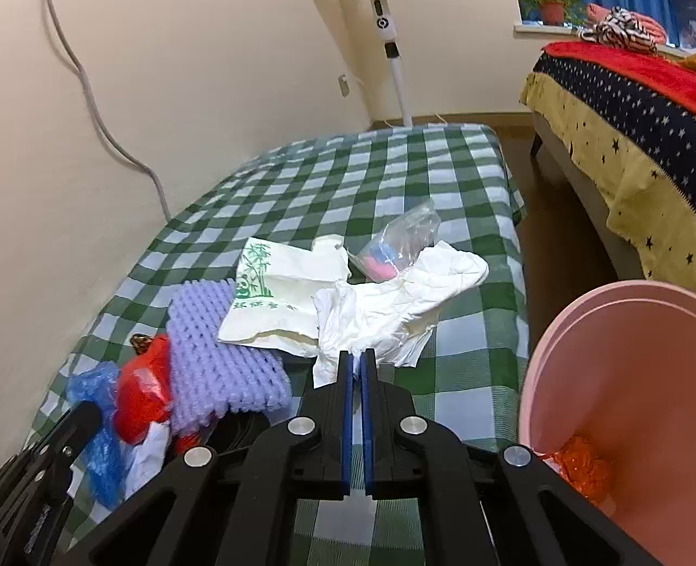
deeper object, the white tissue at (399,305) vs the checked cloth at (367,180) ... the checked cloth
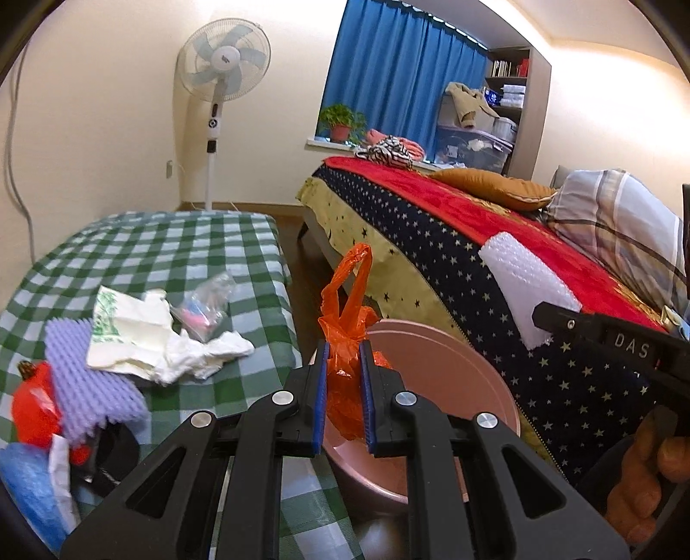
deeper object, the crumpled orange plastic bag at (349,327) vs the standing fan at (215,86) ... the standing fan
